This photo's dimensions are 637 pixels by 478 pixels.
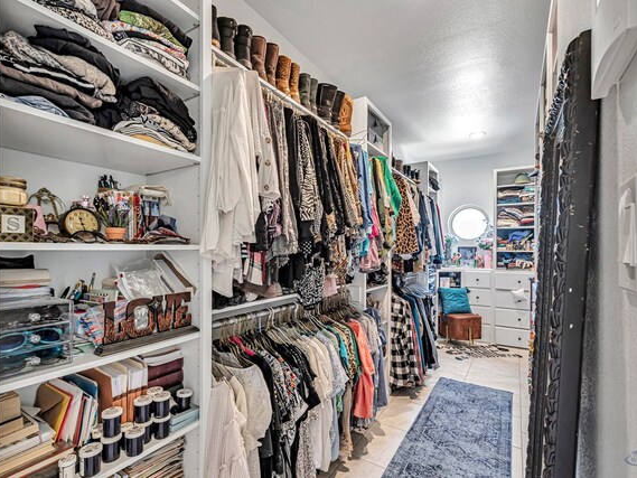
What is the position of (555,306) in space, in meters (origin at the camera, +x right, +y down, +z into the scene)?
(0.44, 0.12, 0.63)

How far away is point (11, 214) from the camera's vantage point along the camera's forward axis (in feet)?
2.67

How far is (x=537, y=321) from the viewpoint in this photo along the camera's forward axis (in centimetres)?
103

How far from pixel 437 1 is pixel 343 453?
2.71m

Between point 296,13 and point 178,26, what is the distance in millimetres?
997

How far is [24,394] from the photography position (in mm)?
1060

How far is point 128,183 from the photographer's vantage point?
1.40m

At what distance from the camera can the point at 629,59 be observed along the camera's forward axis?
0.42 m

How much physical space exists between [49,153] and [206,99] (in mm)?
572

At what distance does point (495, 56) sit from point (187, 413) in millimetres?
3012

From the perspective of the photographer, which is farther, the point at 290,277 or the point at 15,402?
the point at 290,277

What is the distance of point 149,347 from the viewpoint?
109cm

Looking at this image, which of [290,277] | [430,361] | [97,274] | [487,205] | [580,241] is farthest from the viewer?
[487,205]

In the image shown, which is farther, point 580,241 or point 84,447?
point 84,447

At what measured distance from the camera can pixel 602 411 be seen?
0.55 metres

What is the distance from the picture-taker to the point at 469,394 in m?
3.09

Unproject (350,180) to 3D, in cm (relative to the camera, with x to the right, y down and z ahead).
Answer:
(19, -34, 195)

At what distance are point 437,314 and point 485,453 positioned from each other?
8.63 ft

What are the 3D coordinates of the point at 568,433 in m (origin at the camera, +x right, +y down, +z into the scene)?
(0.42, 0.33, 0.57)

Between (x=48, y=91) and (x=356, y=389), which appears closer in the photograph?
(x=48, y=91)

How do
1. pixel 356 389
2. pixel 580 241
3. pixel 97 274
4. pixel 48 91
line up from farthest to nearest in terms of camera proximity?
pixel 356 389, pixel 97 274, pixel 48 91, pixel 580 241

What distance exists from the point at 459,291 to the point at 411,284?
135 centimetres

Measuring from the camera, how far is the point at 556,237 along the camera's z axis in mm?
657
